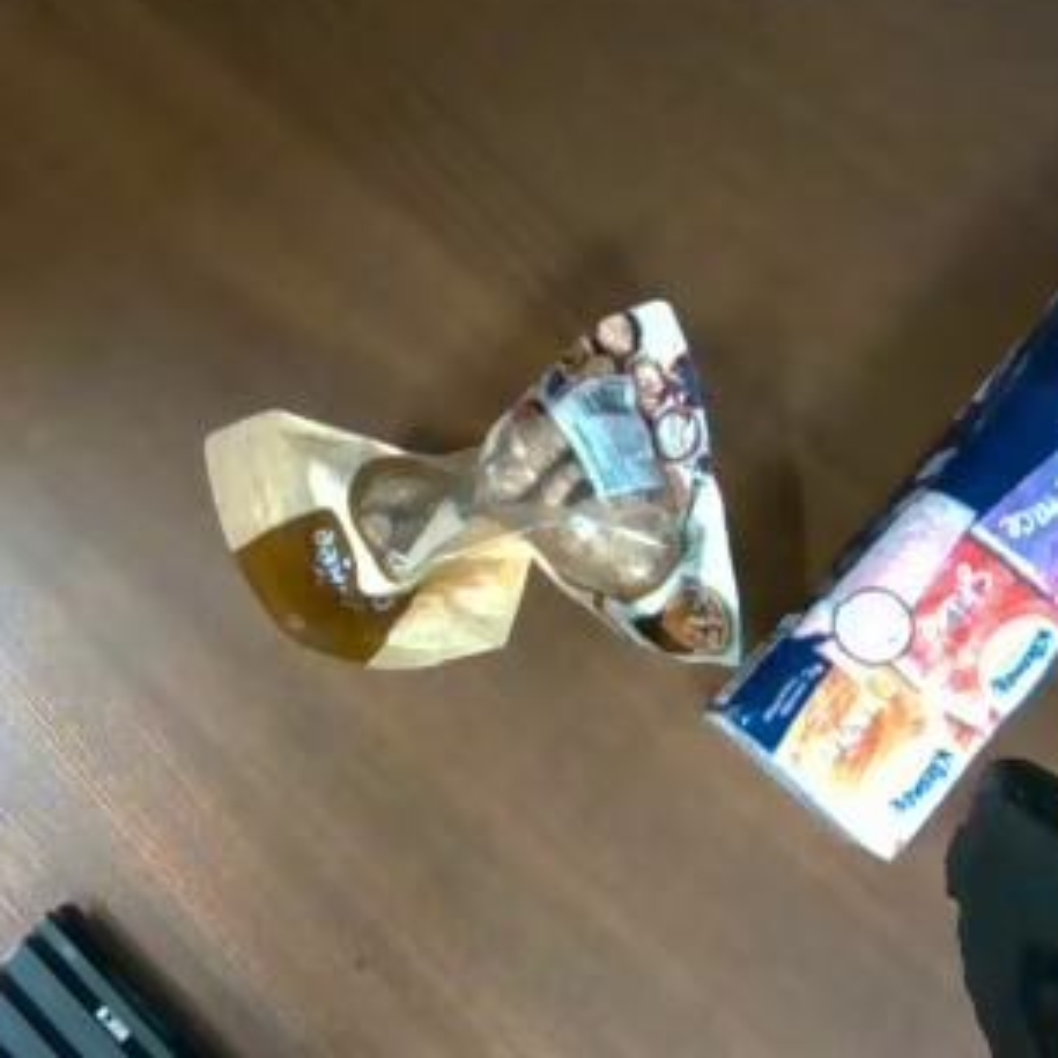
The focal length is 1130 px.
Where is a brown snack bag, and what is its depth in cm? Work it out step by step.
Location: (383, 539)
Edges: (250, 580), (714, 477)
Size in pixels = √((714 − 250)² + (580 − 477)²) = 475 px
Real size ≈ 18.5 cm
Depth = focal length × real size / size in pixels = 1130 × 18.5 / 475 = 44.0 cm
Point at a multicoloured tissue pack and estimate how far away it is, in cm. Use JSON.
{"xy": [893, 674], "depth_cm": 39.7}
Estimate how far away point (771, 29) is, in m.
0.518
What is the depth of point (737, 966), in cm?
43.7
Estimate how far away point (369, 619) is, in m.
0.436
